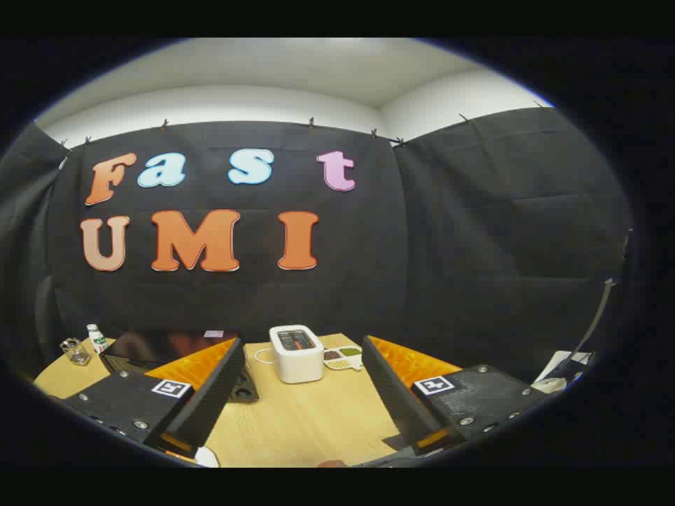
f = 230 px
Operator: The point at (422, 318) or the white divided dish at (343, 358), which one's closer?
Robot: The white divided dish at (343, 358)
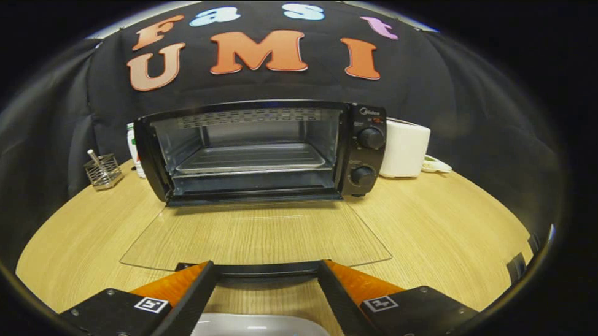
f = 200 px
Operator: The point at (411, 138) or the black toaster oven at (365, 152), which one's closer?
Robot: The black toaster oven at (365, 152)
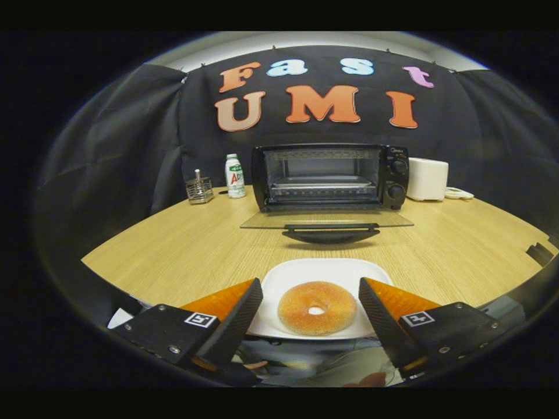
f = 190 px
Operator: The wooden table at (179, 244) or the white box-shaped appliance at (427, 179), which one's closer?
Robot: The wooden table
